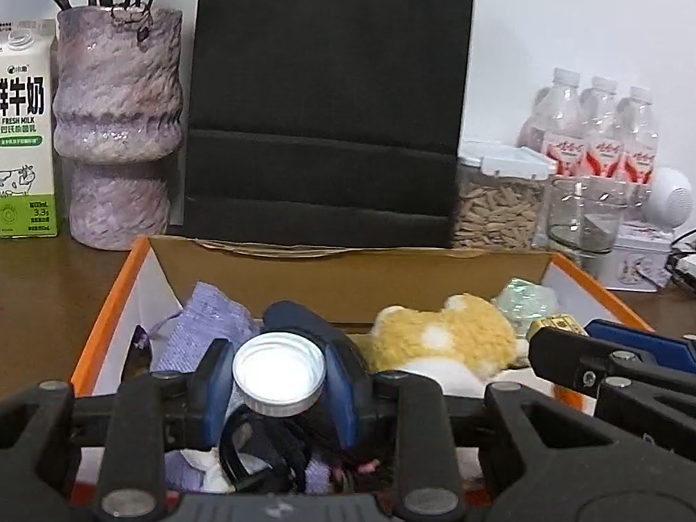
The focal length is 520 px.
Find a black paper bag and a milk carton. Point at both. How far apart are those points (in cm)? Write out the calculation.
Black paper bag: at (331, 88), depth: about 46.1 cm
Milk carton: at (20, 133), depth: about 48.7 cm
Difference in the image plane: about 32.0 cm
Depth difference = 48.7 - 46.1 = 2.6 cm
Distance = sqrt(difference in the image plane^2 + depth difference^2) = sqrt(32.0^2 + 2.6^2) = 32.1 cm
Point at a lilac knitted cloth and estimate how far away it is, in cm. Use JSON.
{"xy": [207, 316], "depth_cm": 29.6}
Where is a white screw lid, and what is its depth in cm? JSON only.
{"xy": [279, 375], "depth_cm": 13.8}
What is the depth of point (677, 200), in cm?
52.7
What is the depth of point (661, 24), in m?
0.517
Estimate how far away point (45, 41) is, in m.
0.474
